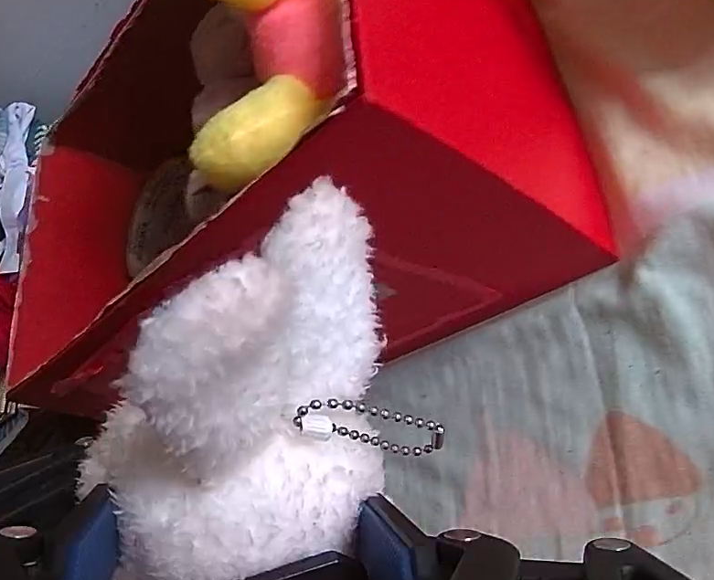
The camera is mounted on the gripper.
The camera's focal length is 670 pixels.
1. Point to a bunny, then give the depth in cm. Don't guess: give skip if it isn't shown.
(241, 384), 14 cm
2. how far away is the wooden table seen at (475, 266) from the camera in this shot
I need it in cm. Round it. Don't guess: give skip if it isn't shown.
skip
